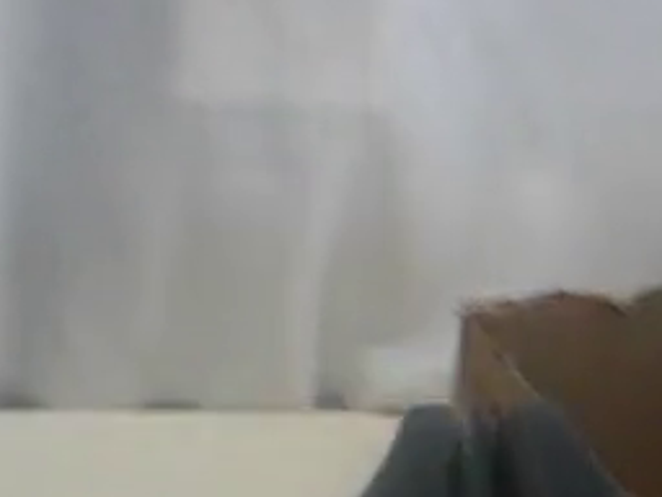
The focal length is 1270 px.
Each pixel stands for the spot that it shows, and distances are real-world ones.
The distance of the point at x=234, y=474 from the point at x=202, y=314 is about 9.8 cm.
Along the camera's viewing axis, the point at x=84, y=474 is 77.6 cm out.
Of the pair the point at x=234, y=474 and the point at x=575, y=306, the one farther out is the point at x=234, y=474.
